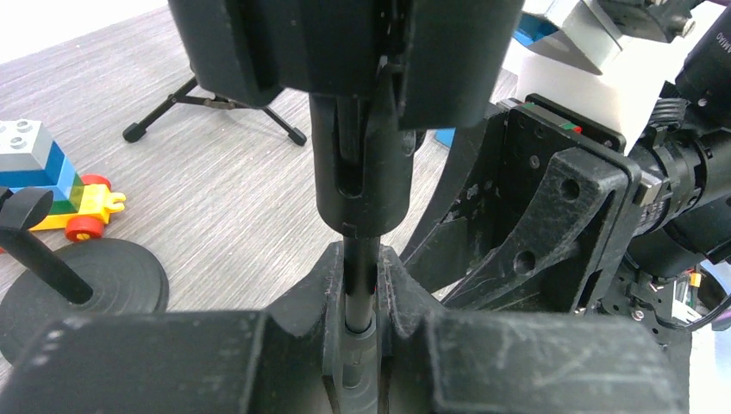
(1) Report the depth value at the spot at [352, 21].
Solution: ~6 cm.
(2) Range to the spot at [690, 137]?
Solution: ~17 cm.
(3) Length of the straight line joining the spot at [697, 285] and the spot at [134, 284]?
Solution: ~58 cm.
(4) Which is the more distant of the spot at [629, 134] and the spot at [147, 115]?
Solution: The spot at [147, 115].
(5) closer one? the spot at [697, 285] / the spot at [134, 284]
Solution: The spot at [134, 284].
